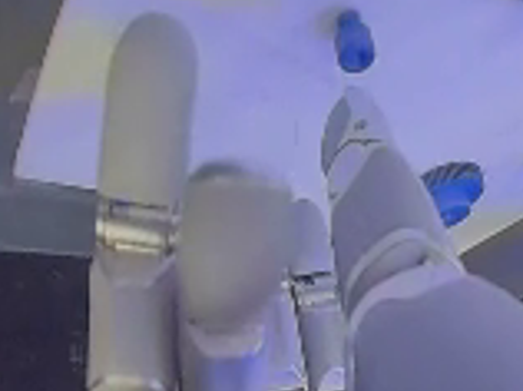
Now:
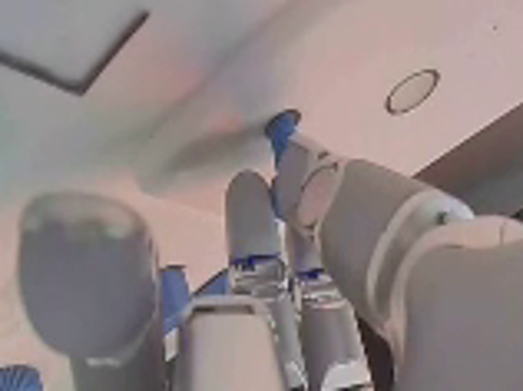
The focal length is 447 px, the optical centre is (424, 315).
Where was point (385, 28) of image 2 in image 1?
out of view
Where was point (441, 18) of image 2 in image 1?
out of view
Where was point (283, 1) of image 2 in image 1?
out of view
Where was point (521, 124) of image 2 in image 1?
out of view
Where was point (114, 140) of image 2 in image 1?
out of view
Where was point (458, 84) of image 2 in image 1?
out of view
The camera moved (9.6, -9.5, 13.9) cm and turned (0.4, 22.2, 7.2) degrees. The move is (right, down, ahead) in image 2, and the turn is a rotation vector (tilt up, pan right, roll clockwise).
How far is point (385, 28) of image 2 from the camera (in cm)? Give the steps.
Same point in image 1: out of view, so can't triangulate
Depth by eye ≈ 11.9 cm
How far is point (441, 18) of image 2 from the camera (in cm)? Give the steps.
Same point in image 1: out of view, so can't triangulate
Depth by eye ≈ 13.0 cm
